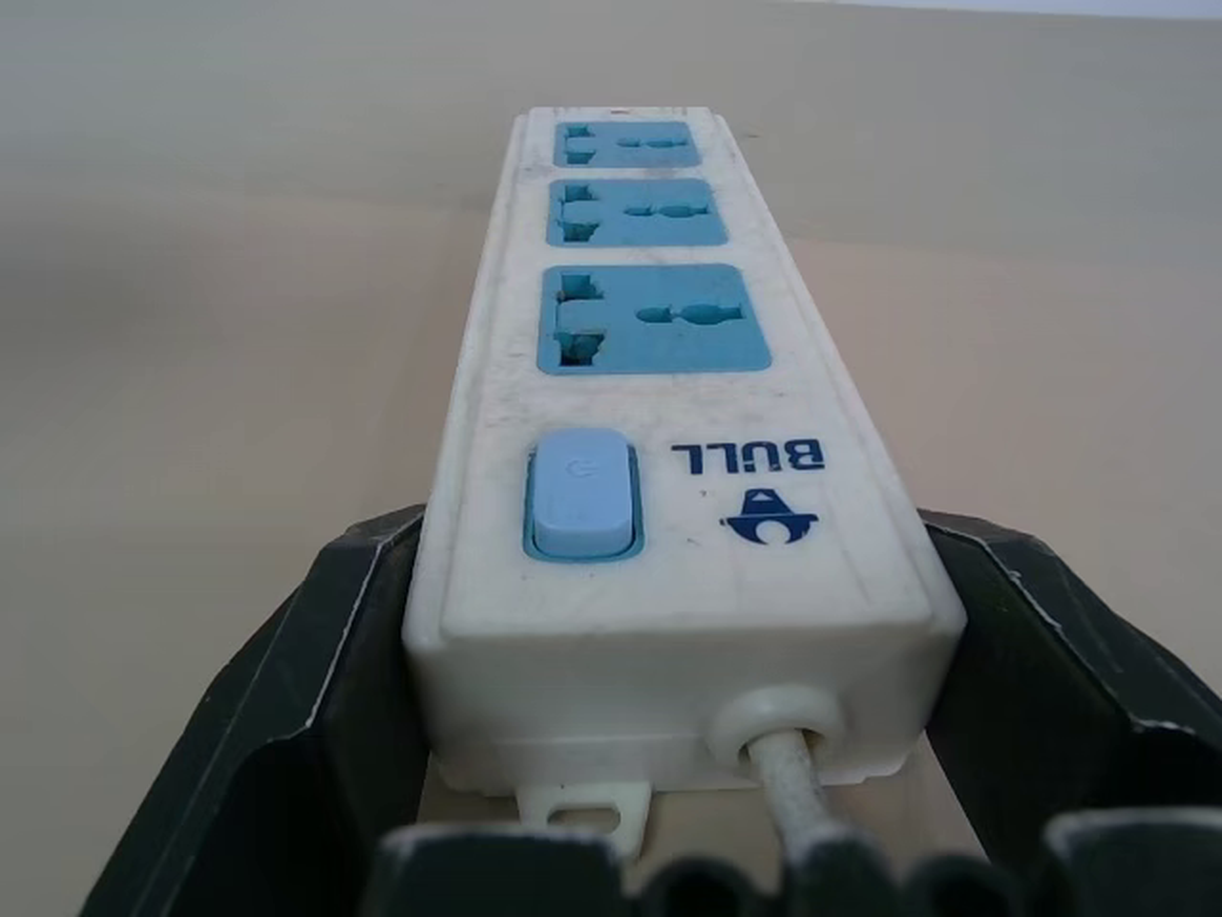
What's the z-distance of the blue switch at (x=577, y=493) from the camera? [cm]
7.9 cm

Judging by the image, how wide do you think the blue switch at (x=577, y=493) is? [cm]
1.2 cm

